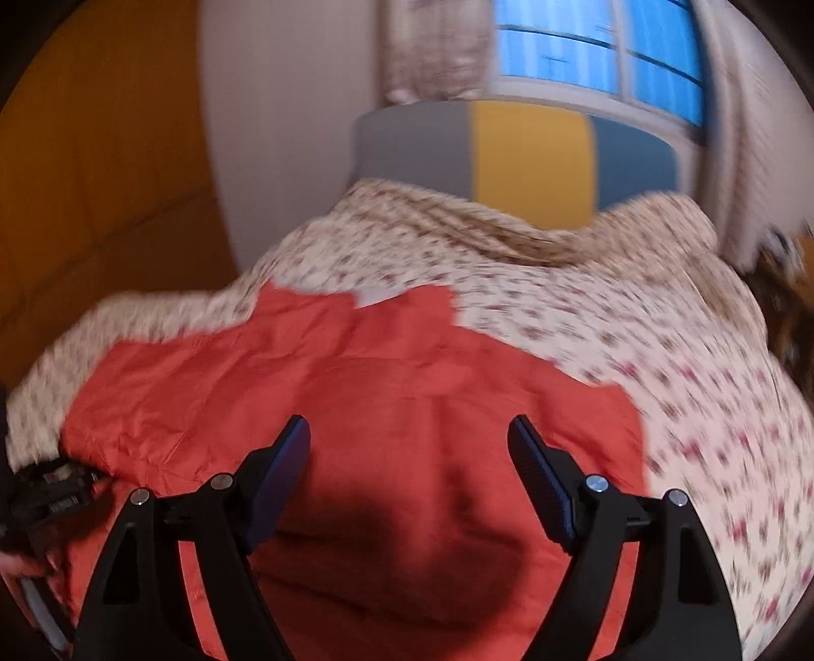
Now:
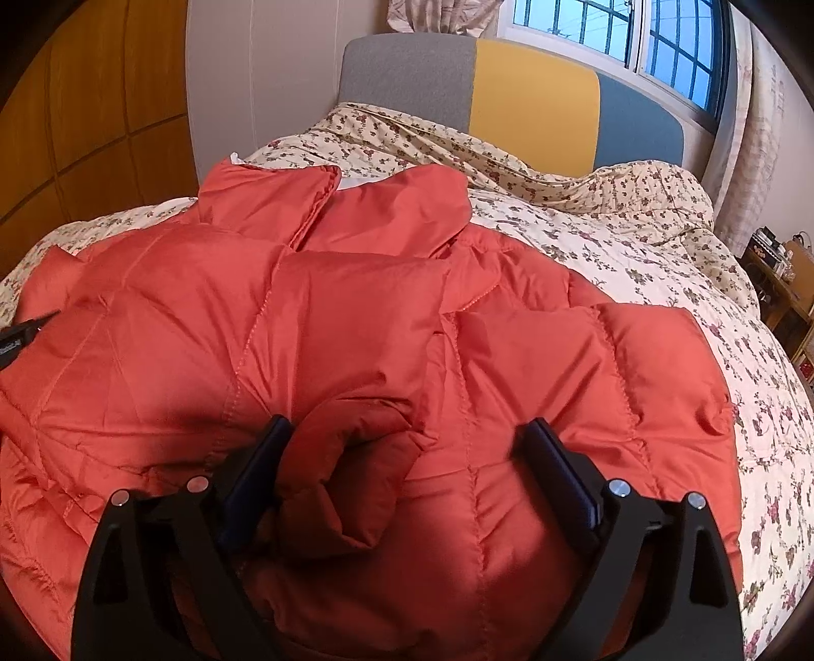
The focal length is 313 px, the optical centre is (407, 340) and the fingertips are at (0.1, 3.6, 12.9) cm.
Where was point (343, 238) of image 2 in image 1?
[363, 345]
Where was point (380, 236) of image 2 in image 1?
[388, 343]
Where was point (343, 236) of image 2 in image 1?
[363, 344]
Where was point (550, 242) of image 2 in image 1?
[530, 322]
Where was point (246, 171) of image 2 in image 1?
[290, 296]
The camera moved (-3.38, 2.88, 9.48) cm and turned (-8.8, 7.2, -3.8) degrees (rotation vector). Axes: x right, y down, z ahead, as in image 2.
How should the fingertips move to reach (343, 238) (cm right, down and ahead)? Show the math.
Same point in image 1: (363, 345)
Lens distortion: too large to triangulate
Depth ≈ 16.0 cm
Right of the camera ≈ -3.5 cm
Down from the camera ≈ -5.5 cm
Offset = (right, down, depth) − fingertips = (-3.5, -5.5, 16.0) − (0.1, 3.6, 12.9) = (-3.6, -9.1, 3.1) cm
Between the fingers? no
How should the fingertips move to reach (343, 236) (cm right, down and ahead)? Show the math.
Same point in image 1: (363, 344)
Lens distortion: too large to triangulate
Depth ≈ 16.1 cm
Right of the camera ≈ -3.4 cm
Down from the camera ≈ -5.6 cm
Offset = (right, down, depth) − fingertips = (-3.4, -5.6, 16.1) − (0.1, 3.6, 12.9) = (-3.5, -9.2, 3.2) cm
Between the fingers? no
